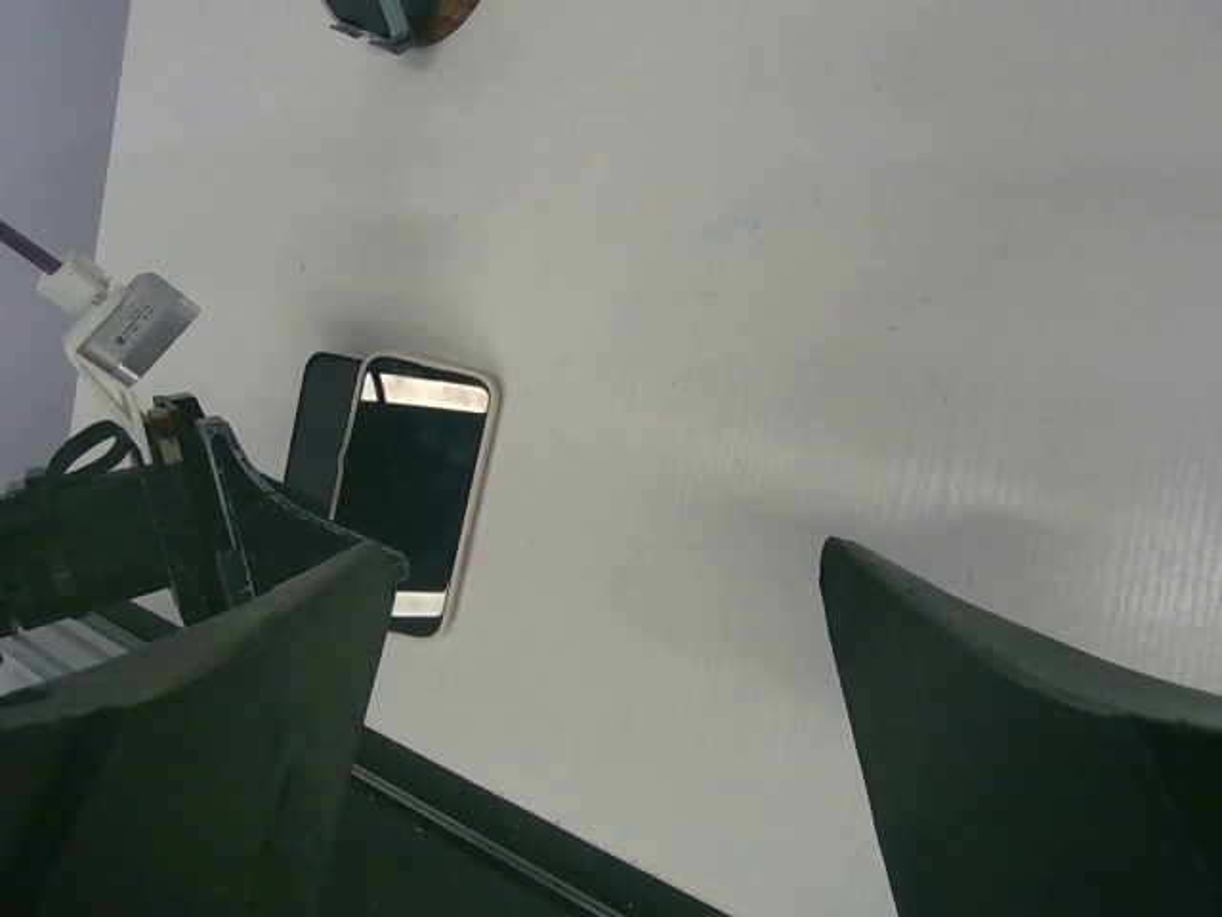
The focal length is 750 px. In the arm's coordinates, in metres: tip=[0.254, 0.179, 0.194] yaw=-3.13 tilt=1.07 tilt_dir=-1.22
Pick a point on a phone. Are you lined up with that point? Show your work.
Phone: at (422, 415)
Where the gripper would land if lowered vertically: (839, 545)
Gap right in the image ≈ -0.222 m
Gap up in the image ≈ 0.072 m
Image right, in the arm's axes = (cos(yaw), sin(yaw)) = (cos(-3.13), sin(-3.13)) = (-1.000, -0.012)
Image up, in the arm's axes = (-sin(yaw), cos(yaw)) = (0.012, -1.000)
Move = gap right · image right + gap up · image up = -0.222 · (-1.000, -0.012) + 0.072 · (0.012, -1.000) = (0.223, -0.069) m
Goal = tip + move = (0.254, 0.179) + (0.223, -0.069) = (0.477, 0.110) m
Length of the move = √(0.223² + (-0.069)²) = 0.233 m
Lined up (within 0.02 m)? 0.233 ≥ 0.02, so no
